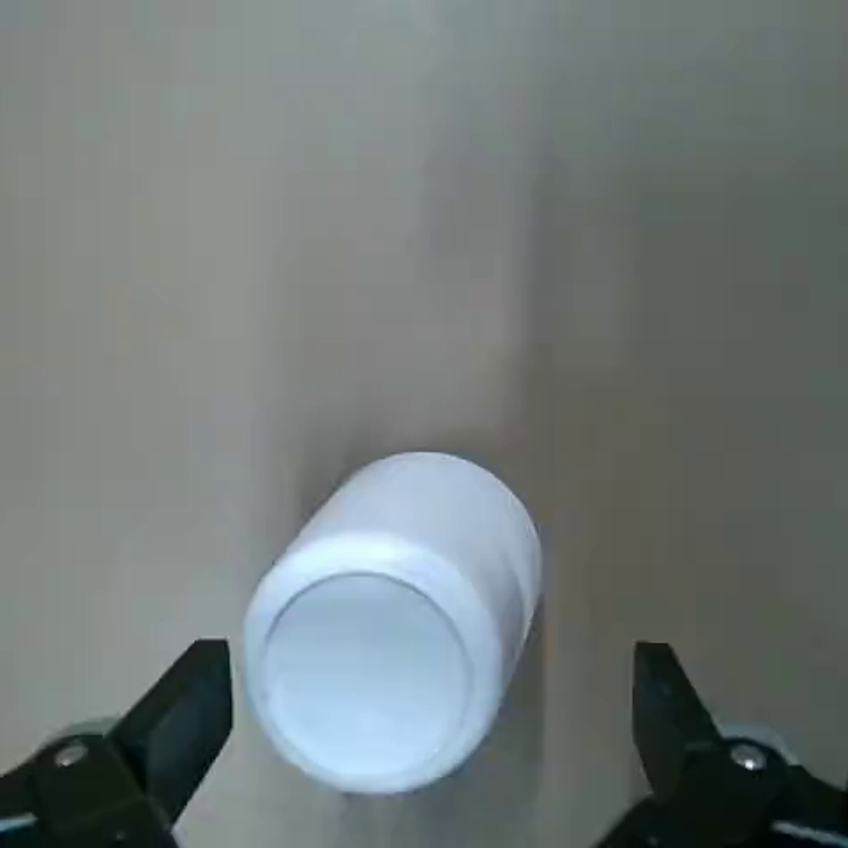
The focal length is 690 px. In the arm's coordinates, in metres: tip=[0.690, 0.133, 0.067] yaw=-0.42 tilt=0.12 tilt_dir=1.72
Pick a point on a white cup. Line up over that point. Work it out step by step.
White cup: at (389, 622)
Where the gripper would land: (436, 656)
Error right in the picture ≈ -0.007 m
Error up in the picture ≈ 0.015 m
Picture right, in the arm's axes = (cos(yaw), sin(yaw)) = (cos(-0.42), sin(-0.42)) = (0.913, -0.408)
Picture up, in the arm's axes = (-sin(yaw), cos(yaw)) = (0.408, 0.913)
Move = error right · picture right + error up · picture up = -0.007 · (0.913, -0.408) + 0.015 · (0.408, 0.913) = (0.000, 0.017) m
Goal = tip + move = (0.690, 0.133) + (0.000, 0.017) = (0.690, 0.150) m
Distance to move = √(0.000² + 0.017²) = 0.017 m
Lined up before moving (within 0.02 m)? 0.017 < 0.02, so yes
